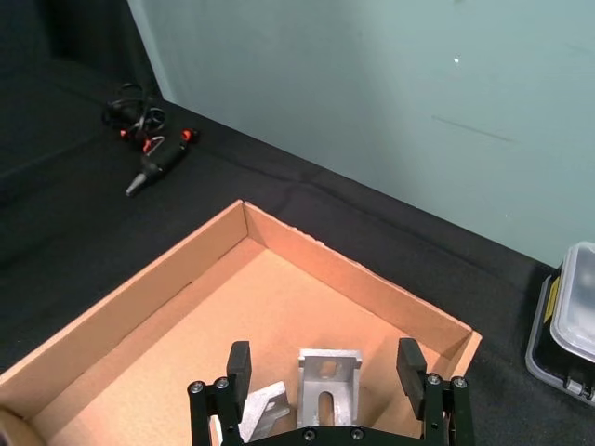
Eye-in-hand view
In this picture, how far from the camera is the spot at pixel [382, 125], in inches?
25.7 inches
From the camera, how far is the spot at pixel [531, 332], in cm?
25.7 centimetres
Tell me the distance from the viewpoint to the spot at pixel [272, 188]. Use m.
0.380 metres
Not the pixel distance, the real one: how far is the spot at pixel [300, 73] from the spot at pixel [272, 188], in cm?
41.1 centimetres
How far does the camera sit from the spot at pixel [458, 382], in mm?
130 millimetres
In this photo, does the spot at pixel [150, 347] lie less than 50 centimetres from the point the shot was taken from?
yep
